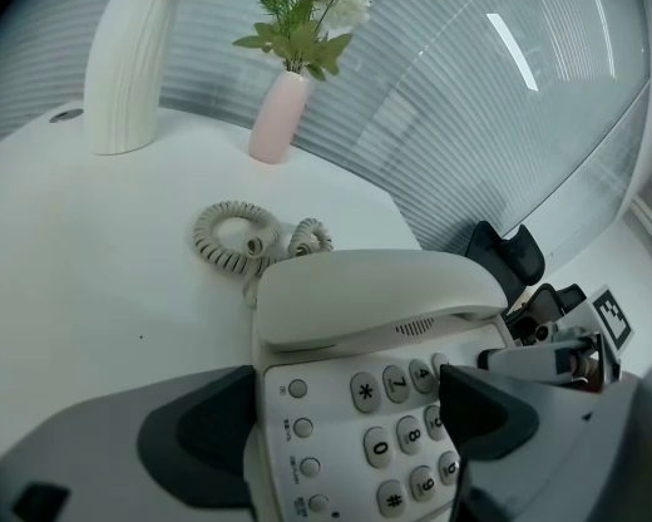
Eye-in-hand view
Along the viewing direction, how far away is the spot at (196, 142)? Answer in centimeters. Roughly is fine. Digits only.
22
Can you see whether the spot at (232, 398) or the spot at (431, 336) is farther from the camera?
spot at (431, 336)
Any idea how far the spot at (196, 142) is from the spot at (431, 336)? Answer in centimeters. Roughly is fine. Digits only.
35
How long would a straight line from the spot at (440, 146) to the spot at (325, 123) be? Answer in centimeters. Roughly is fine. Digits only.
31
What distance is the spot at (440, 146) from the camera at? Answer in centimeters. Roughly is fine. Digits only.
42
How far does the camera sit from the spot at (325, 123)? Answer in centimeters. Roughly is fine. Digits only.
37
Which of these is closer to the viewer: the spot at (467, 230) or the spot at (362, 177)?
spot at (362, 177)
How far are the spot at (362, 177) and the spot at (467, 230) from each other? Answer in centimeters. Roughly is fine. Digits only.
56
